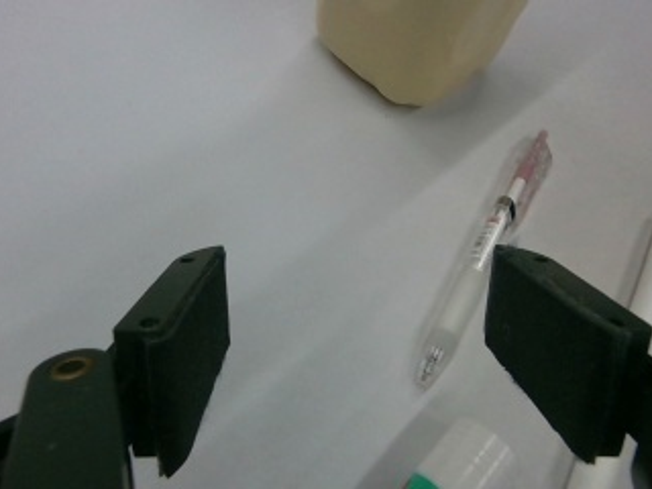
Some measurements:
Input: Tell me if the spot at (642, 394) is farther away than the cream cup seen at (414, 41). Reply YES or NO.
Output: NO.
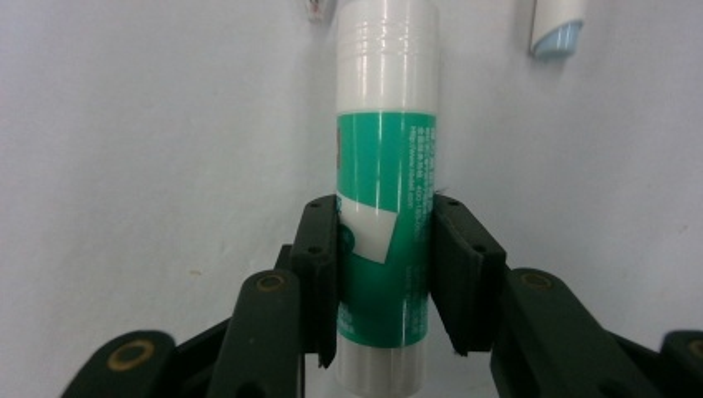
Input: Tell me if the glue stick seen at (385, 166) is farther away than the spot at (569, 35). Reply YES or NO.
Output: NO.
